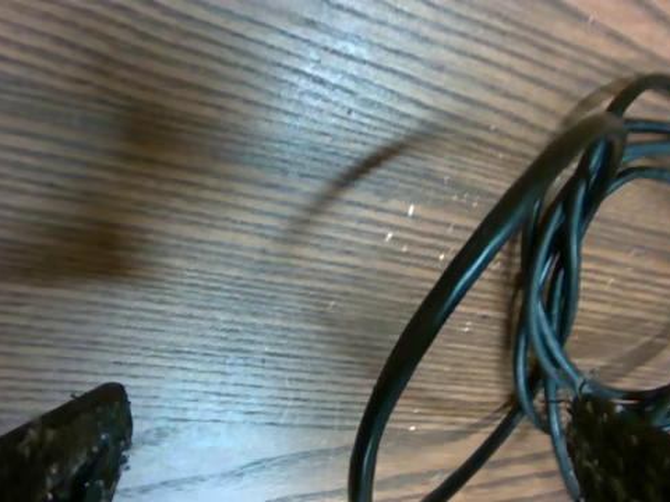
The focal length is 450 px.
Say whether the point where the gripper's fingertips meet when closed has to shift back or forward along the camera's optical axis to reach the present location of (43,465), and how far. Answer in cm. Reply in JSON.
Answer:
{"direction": "back", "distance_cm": 2.3}

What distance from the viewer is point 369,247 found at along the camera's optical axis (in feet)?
0.458

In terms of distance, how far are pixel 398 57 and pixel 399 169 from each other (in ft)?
0.102

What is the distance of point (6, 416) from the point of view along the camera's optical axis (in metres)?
0.127

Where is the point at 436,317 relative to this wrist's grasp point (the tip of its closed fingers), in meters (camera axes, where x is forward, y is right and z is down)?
(0.002, 0.018, -0.020)

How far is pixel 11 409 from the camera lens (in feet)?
0.418

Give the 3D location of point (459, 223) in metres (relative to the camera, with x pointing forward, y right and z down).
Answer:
(0.145, 0.040, -0.009)

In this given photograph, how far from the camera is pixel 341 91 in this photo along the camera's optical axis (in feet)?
0.411

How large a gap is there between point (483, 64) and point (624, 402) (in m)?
0.154

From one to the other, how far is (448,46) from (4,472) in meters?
0.136

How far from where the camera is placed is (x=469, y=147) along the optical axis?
0.139 metres

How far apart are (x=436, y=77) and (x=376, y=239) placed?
0.051m

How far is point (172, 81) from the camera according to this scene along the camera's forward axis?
0.115m

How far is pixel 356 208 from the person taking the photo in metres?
0.135

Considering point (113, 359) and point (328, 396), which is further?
point (328, 396)

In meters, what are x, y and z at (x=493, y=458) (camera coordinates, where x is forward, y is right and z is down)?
(0.176, 0.063, 0.082)

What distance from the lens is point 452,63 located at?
0.429 ft

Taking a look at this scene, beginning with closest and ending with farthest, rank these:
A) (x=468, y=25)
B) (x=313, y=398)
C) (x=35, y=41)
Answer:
(x=35, y=41), (x=468, y=25), (x=313, y=398)

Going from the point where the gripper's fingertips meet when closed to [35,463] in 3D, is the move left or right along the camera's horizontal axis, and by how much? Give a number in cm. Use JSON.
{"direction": "left", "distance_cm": 4.9}

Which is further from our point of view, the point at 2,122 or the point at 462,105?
the point at 462,105

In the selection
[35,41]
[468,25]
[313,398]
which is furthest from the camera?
[313,398]

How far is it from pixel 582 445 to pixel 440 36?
0.110 metres

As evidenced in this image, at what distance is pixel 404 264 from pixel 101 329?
0.294 feet

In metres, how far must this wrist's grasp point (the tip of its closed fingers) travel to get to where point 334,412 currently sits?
0.061

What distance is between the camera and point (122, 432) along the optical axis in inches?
3.73

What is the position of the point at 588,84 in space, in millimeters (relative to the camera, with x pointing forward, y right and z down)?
(143, 82, -54)

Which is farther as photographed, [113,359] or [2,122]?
[113,359]
